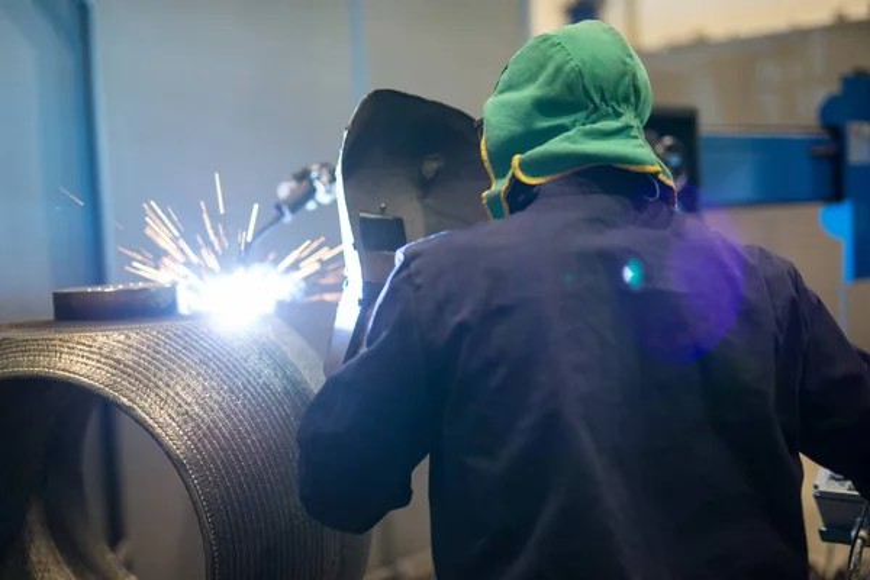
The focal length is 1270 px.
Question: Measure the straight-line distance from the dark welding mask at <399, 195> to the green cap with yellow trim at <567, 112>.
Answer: approx 0.41m

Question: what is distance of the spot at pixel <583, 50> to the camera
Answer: The spot at pixel <583, 50> sits about 1.49m away.

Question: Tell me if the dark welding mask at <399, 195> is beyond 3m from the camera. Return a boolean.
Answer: false

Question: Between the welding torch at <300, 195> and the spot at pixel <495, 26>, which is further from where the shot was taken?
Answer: That's the spot at pixel <495, 26>.

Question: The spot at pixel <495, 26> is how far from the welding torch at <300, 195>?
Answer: My estimate is 0.83m.

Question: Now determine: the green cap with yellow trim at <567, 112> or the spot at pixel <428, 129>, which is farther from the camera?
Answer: The spot at pixel <428, 129> is the farther one.

